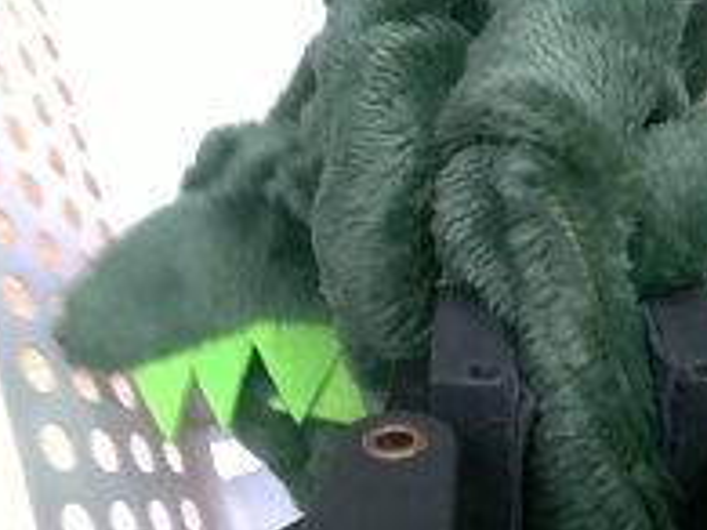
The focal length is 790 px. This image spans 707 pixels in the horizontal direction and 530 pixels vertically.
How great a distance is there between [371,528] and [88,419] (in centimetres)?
10.8

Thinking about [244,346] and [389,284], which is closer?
[389,284]

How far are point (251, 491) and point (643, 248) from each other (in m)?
0.14

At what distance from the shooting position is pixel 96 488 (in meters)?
0.15

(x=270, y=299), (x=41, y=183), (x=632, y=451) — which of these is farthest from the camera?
(x=41, y=183)

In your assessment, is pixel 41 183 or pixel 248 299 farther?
pixel 41 183

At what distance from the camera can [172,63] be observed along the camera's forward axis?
230 mm

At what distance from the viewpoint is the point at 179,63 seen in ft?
0.75

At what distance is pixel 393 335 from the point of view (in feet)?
0.30

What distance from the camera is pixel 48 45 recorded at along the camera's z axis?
21.9 centimetres

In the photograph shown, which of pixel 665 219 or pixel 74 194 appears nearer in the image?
pixel 665 219

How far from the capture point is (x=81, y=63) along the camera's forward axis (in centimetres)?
23.2

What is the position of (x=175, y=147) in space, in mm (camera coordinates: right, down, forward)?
(-46, -32, 222)

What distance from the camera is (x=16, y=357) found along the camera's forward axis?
140 mm

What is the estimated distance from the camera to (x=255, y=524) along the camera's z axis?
0.628ft

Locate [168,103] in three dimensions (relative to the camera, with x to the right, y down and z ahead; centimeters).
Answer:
(-4.9, -4.4, 22.7)

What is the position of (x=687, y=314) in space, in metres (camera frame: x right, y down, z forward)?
(0.036, 0.005, 0.081)

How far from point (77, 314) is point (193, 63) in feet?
0.35

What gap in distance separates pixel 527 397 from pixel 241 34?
0.18 m

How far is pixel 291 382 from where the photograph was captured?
130 mm

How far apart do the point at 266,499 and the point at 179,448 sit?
0.02m

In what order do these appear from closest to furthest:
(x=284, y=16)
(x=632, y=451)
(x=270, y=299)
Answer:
1. (x=632, y=451)
2. (x=270, y=299)
3. (x=284, y=16)

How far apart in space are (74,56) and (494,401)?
19.5 cm
